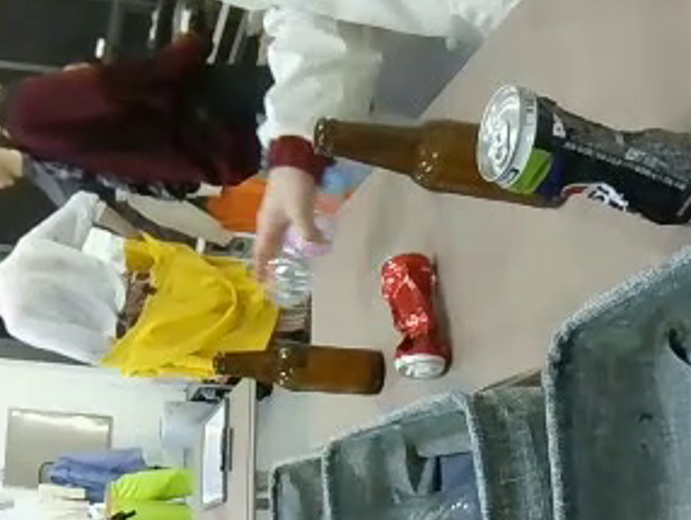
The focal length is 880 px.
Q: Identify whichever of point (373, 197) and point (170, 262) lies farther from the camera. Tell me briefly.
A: Point (170, 262), I'd say.
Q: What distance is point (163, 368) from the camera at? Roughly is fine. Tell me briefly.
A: 9 feet or so.
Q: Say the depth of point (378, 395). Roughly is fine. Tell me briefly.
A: 3 feet from the camera.
